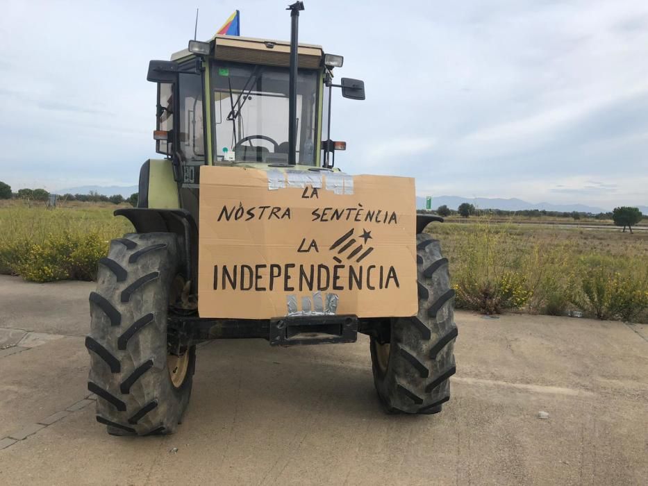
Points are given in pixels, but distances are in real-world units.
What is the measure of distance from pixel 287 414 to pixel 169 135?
2.85 metres

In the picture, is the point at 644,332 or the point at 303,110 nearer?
the point at 303,110

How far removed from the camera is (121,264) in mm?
2850

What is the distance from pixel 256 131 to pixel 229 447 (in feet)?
8.67

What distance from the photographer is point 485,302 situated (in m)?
7.03

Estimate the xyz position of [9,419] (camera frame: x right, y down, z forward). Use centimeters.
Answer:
(-227, 127, 346)

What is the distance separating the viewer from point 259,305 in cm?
284

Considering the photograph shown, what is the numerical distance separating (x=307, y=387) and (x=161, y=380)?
1560 mm

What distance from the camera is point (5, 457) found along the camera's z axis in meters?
2.90

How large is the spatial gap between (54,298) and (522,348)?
677 centimetres

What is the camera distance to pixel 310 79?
4.46 metres

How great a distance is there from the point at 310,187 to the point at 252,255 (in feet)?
1.79

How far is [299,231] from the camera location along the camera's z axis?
2.88 m

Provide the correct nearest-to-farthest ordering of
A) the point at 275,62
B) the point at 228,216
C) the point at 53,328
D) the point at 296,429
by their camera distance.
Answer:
the point at 228,216, the point at 296,429, the point at 275,62, the point at 53,328

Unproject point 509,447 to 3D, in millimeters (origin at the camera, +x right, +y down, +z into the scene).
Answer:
(1229, 1356, 3172)

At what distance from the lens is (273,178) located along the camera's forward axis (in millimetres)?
2893

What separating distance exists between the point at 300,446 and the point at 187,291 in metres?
1.36

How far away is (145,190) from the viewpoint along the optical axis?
4.75m

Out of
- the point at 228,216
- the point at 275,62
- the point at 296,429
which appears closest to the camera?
the point at 228,216

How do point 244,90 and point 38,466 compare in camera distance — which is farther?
point 244,90

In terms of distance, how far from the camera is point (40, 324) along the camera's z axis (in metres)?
6.03

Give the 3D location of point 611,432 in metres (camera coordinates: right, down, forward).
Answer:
(2.04, 1.35, 3.40)

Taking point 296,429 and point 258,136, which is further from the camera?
point 258,136
